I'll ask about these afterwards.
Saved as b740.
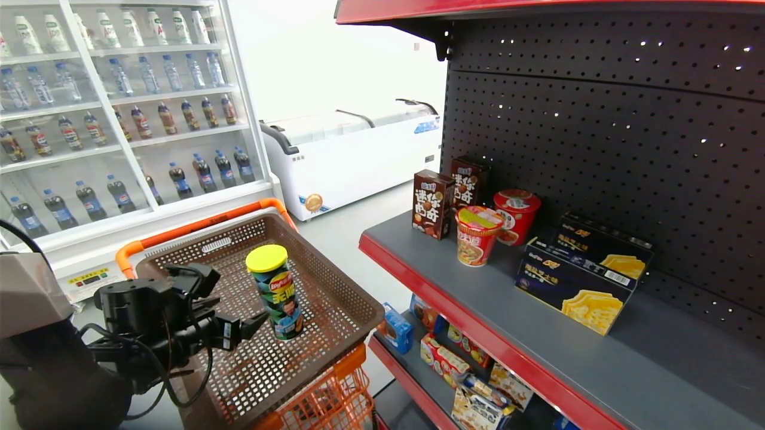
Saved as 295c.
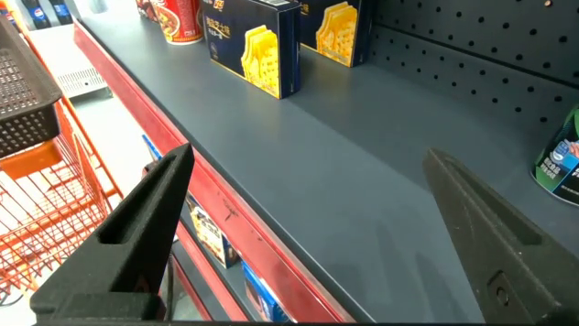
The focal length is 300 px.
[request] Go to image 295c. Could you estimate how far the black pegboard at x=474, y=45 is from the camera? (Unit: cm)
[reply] 35.3 centimetres
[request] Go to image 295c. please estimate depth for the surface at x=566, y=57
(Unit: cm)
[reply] 30.1 centimetres
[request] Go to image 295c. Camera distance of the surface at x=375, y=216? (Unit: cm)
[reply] 26.2 centimetres
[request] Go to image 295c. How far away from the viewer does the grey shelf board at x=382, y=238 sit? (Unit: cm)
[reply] 24.6 centimetres
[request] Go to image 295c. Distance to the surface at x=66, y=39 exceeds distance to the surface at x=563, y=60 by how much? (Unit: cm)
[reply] 130.7 centimetres
